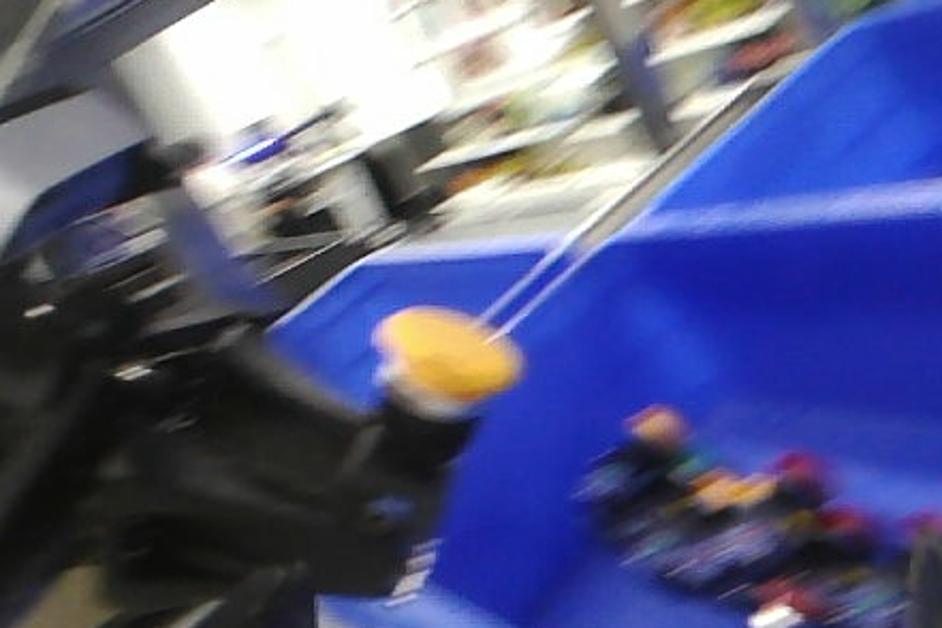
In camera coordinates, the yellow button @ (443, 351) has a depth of 0.272 m.
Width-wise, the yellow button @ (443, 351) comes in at 0.038 m.
